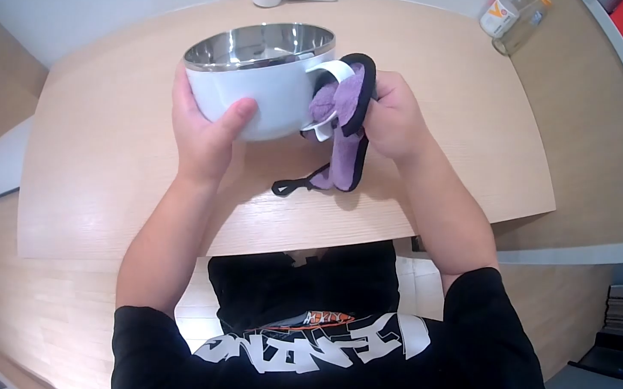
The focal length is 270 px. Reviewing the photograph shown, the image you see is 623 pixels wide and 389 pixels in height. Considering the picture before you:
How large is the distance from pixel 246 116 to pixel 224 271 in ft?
1.59

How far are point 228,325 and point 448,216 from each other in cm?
51.3

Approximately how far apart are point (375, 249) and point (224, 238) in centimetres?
46.8

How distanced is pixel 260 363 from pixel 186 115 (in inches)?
10.21

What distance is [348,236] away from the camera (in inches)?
13.57

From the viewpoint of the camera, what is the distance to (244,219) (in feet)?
1.10

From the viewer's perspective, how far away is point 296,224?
0.34 meters

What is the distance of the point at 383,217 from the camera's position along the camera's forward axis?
0.35 metres

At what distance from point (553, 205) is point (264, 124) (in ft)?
1.89

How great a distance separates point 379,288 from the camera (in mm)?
584

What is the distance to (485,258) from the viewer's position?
0.935ft

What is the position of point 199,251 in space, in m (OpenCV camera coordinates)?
(-0.141, 0.070, 0.306)

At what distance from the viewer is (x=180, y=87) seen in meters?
0.23

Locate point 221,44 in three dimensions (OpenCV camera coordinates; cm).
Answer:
(-9.5, -15.9, 23.5)

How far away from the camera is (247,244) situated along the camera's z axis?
0.33 meters

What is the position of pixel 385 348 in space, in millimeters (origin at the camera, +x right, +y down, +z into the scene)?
(81, 168, 246)

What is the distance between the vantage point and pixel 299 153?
372 millimetres
